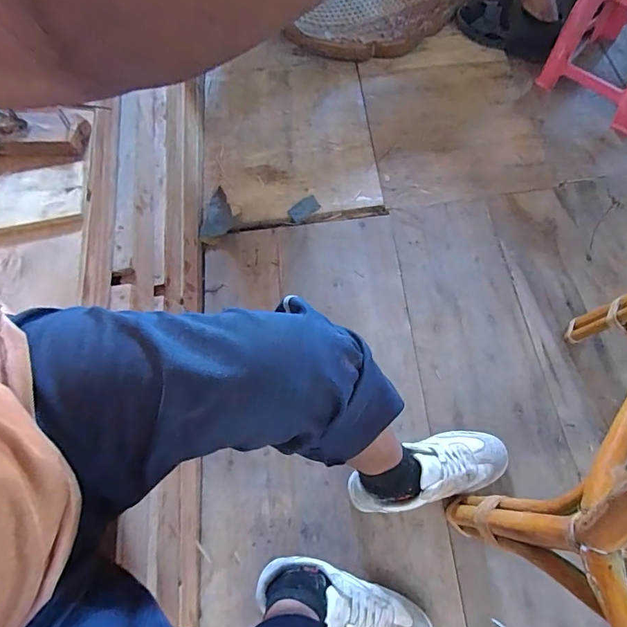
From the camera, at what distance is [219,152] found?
108.0 centimetres

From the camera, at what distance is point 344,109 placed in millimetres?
1113

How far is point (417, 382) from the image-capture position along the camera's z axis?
77.8 centimetres

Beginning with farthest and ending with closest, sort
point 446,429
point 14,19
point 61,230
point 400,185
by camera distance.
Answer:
point 400,185, point 446,429, point 61,230, point 14,19

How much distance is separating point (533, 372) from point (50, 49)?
791 millimetres

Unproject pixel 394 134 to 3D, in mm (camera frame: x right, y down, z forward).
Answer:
(208, -435, 1087)

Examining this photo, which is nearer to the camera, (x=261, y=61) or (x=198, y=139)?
(x=198, y=139)

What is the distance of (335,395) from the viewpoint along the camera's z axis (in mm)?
367

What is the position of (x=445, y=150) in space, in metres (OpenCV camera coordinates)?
(0.318, -0.382, 1.026)

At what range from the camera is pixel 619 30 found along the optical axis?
114.5cm

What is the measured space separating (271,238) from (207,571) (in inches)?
24.54

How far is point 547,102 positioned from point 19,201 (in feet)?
3.719

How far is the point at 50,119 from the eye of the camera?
695mm

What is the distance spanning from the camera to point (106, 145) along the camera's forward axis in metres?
0.763

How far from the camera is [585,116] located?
3.397ft

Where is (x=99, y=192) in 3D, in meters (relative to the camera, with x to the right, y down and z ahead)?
(-0.298, -0.170, 0.691)

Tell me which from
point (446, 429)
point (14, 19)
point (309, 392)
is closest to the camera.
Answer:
point (14, 19)

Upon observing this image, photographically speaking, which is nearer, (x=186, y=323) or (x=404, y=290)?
(x=186, y=323)

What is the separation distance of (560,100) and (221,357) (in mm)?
1155

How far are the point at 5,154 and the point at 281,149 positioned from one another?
0.536 metres

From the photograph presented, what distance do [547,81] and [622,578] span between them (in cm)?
120.9

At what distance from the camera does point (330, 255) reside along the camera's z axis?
92.0 cm

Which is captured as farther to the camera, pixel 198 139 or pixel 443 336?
pixel 198 139
